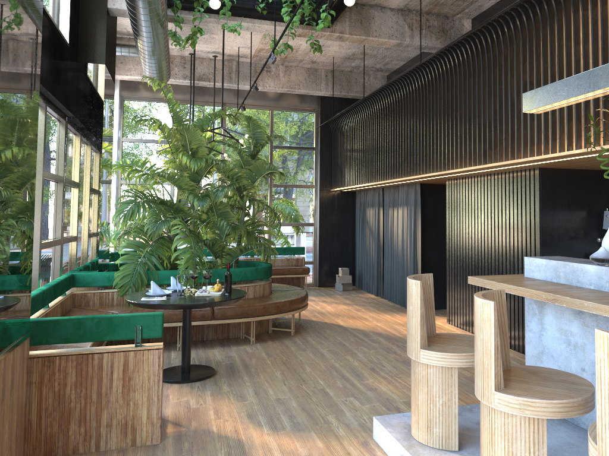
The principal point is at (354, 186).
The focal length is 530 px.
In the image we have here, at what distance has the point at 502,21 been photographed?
5.27 meters

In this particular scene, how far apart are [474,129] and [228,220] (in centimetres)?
342

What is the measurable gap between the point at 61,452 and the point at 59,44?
377 cm

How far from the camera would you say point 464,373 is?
5.06 metres

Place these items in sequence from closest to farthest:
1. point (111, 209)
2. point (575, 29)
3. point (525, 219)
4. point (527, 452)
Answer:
point (527, 452) → point (575, 29) → point (525, 219) → point (111, 209)

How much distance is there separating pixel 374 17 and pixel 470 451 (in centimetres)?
583

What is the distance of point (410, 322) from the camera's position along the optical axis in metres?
3.24

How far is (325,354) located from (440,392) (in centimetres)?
281

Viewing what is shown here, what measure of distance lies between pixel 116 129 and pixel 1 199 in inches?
306

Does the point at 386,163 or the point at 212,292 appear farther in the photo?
the point at 386,163

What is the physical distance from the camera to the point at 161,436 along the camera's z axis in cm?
358

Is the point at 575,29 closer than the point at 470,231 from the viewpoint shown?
Yes

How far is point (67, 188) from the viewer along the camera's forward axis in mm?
6046

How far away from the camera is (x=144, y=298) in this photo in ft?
15.3

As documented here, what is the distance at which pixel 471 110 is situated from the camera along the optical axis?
5.93 m

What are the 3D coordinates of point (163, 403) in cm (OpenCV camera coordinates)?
(-152, 174, 421)

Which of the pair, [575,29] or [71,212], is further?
[71,212]

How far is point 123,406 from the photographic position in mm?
3411

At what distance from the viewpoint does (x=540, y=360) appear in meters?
3.81

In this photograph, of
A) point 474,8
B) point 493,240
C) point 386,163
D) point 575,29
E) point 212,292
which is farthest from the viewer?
point 386,163

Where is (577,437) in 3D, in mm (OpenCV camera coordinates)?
(1374, 1554, 3258)

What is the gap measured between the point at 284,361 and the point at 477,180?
10.6 ft

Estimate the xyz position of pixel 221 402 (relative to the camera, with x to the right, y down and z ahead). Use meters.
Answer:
(-1.06, 1.74, 4.23)
